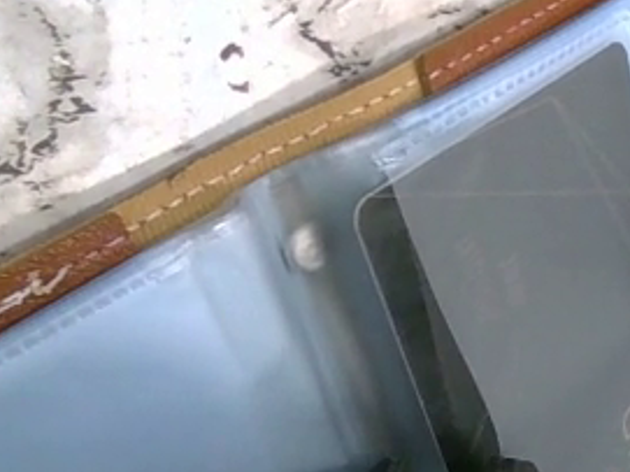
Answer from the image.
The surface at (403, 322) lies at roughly 147 millimetres from the camera.
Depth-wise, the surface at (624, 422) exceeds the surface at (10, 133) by 54 millimetres.
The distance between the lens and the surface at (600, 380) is 168 millimetres.
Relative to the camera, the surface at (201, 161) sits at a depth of 129 millimetres.
